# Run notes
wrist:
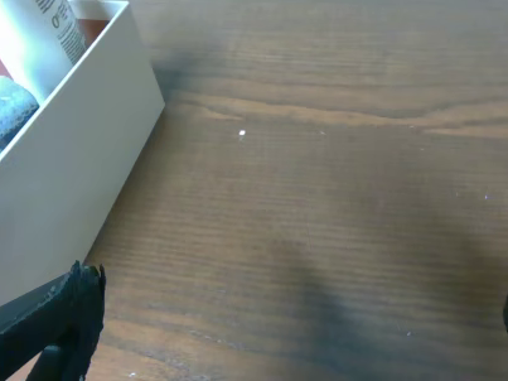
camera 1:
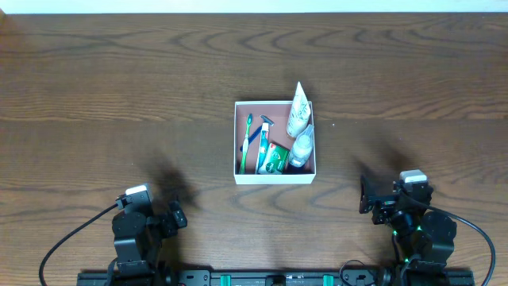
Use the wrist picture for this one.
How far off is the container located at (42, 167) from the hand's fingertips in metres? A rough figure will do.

0.17 m

